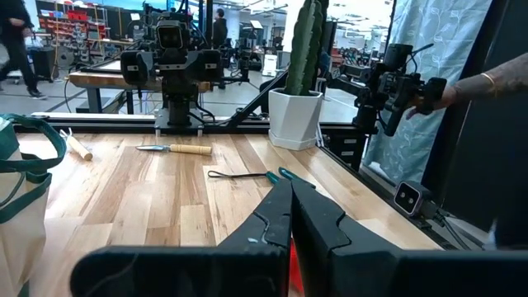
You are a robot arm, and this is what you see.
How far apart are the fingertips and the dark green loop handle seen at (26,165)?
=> 24.9 cm in a straight line.
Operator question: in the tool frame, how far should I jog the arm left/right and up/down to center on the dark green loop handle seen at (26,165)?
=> Go 21.9 cm to the left and 3.5 cm down.
